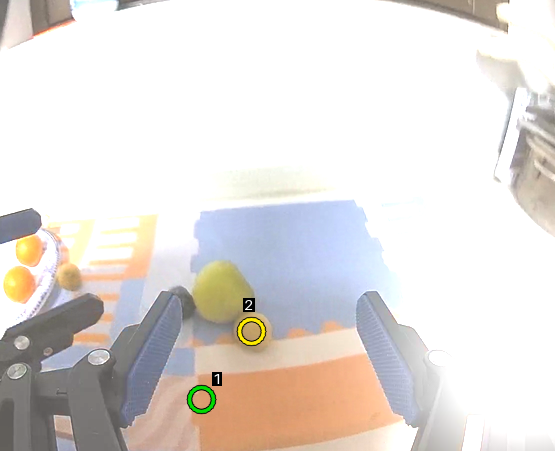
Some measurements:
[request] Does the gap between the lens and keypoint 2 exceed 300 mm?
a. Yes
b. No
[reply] b
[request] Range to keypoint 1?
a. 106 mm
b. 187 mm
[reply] b
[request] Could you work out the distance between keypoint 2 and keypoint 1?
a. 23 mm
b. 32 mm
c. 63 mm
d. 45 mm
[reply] c
